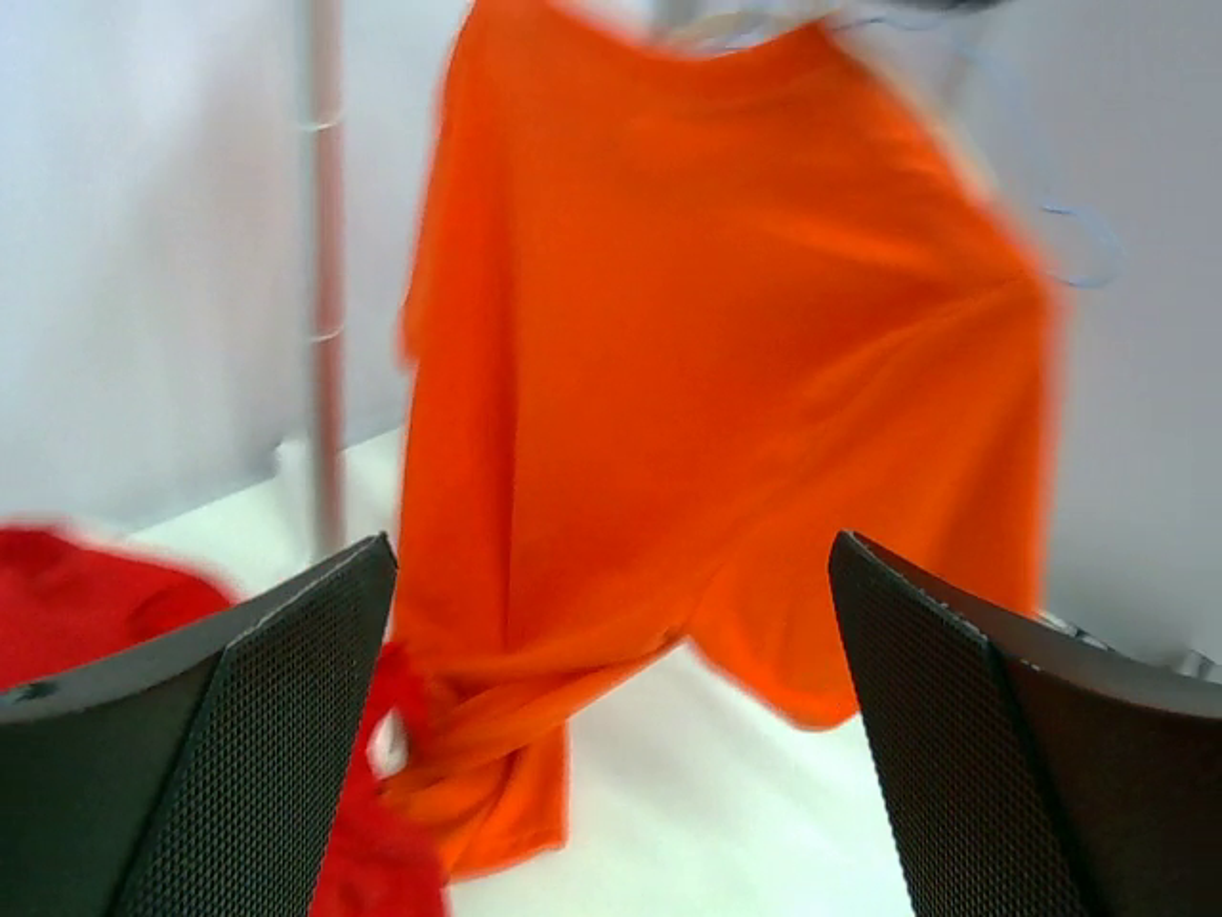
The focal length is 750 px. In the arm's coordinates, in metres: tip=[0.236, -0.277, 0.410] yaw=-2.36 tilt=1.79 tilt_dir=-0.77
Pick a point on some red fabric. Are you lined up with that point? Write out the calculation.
Red fabric: at (79, 602)
Where the gripper would land if it went straight down: below the picture
Error right in the picture ~ -0.254 m
Error up in the picture ~ 0.150 m
Picture right, in the arm's axes = (cos(yaw), sin(yaw)) = (cos(-2.36), sin(-2.36)) = (-0.710, -0.704)
Picture up, in the arm's axes = (-sin(yaw), cos(yaw)) = (0.704, -0.710)
Move = error right * picture right + error up * picture up = -0.254 * (-0.710, -0.704) + 0.150 * (0.704, -0.710) = (0.286, 0.072) m
New position = tip + move = (0.236, -0.277) + (0.286, 0.072) = (0.522, -0.205) m
Distance to move = sqrt(0.286**2 + 0.072**2) = 0.295 m
Lined up (within 0.02 m)? 0.295 >= 0.02, so no
